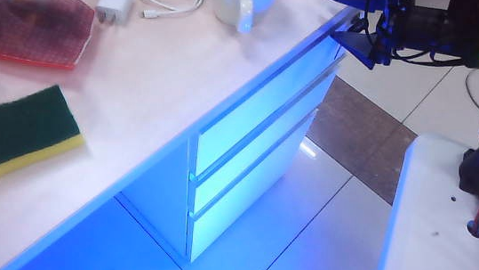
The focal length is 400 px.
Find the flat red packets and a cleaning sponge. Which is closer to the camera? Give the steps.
Flat red packets: at (15, 21), depth ≈ 48.0 cm
Cleaning sponge: at (18, 130), depth ≈ 41.0 cm
Compare the depths: 41.0 < 48.0
Closer: cleaning sponge
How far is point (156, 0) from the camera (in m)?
0.572
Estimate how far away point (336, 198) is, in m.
1.347
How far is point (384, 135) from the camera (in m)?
1.524
